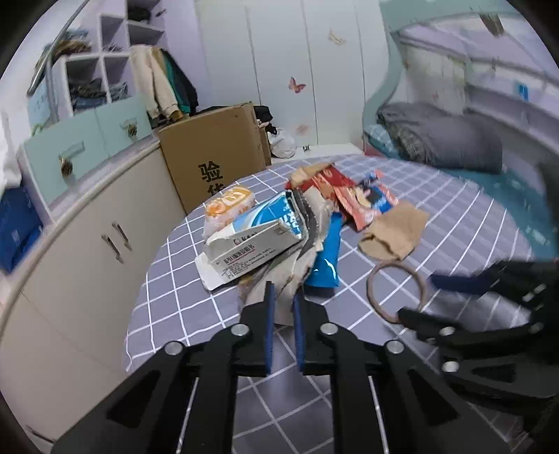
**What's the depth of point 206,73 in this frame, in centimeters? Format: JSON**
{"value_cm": 113.7}

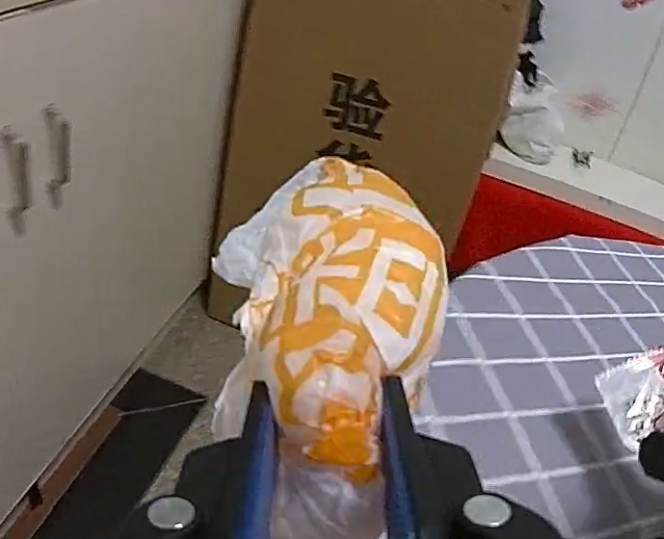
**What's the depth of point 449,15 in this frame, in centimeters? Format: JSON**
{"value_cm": 84.3}

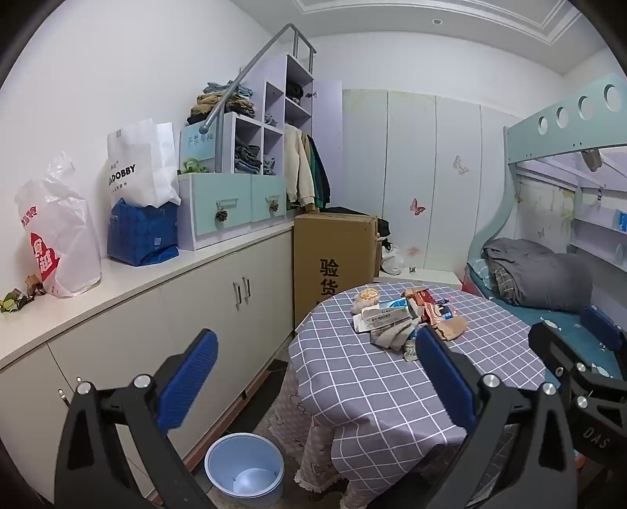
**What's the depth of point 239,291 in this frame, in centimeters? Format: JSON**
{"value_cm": 92.5}

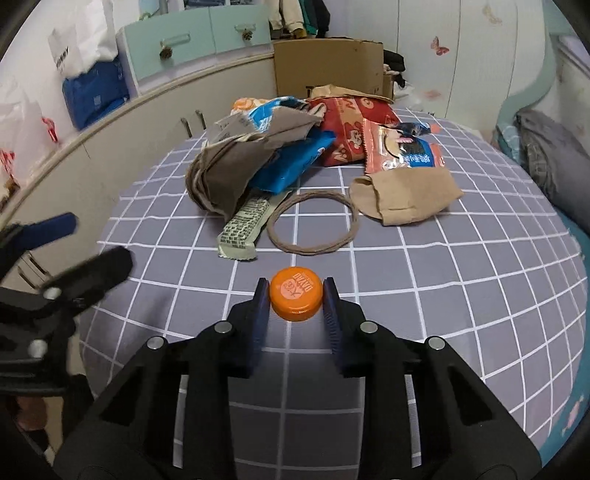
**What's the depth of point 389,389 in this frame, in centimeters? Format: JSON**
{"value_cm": 4.7}

